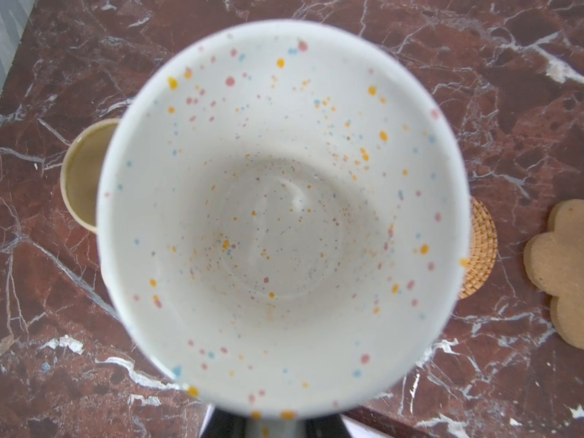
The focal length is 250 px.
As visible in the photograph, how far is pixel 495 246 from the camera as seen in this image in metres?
0.244

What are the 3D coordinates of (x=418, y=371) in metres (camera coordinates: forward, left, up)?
(0.234, -0.113, -0.129)

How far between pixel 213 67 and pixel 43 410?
38.7 centimetres

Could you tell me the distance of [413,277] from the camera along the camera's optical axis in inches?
2.85

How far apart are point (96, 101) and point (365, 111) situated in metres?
0.377

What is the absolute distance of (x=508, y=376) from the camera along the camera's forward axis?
230mm

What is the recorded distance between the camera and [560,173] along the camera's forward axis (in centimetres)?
25.6

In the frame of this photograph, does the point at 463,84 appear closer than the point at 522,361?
No

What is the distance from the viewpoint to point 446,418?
22.7 centimetres

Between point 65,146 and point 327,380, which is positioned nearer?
point 327,380

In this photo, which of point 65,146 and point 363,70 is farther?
point 65,146

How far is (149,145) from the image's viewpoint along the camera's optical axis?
6.4 cm

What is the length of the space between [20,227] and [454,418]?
20.01 inches

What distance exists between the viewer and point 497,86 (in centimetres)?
27.3

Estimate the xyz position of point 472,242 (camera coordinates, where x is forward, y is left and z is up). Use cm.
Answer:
(24.5, -16.6, -2.1)

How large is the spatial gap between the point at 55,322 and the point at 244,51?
1.174ft

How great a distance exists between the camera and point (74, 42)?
32.1 centimetres
